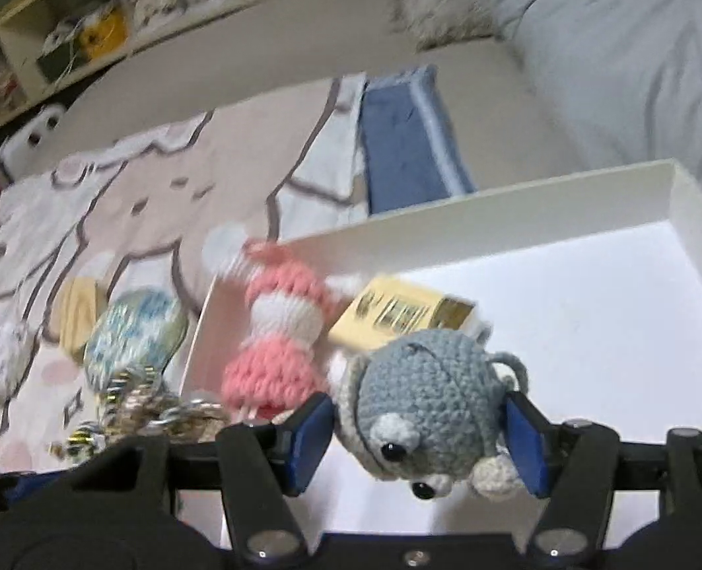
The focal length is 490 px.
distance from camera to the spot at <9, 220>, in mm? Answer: 612 mm
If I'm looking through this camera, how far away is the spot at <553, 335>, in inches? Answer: 10.3 in
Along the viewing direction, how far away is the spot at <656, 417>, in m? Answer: 0.209 m
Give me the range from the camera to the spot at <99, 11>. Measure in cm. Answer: 102.9 cm
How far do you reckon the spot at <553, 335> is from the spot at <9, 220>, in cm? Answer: 73.9 cm
